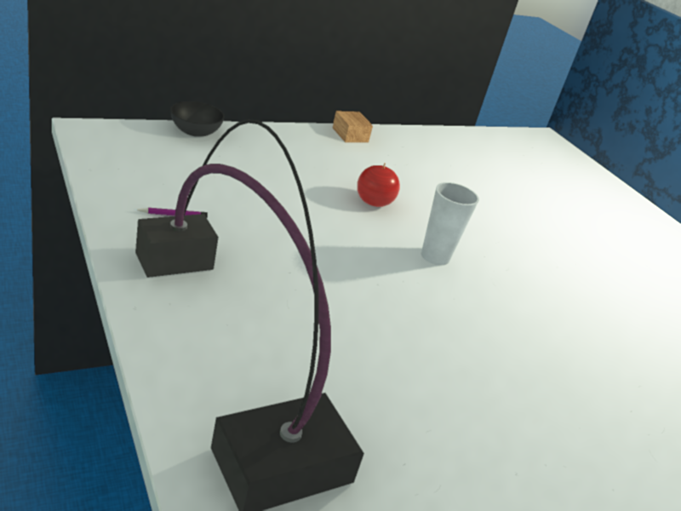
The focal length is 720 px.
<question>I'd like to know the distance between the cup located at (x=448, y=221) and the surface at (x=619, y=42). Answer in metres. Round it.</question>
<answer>0.77 m</answer>
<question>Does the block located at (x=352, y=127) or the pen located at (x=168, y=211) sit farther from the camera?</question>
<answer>The block</answer>
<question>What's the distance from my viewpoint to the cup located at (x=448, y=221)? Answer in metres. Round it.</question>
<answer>1.06 m</answer>
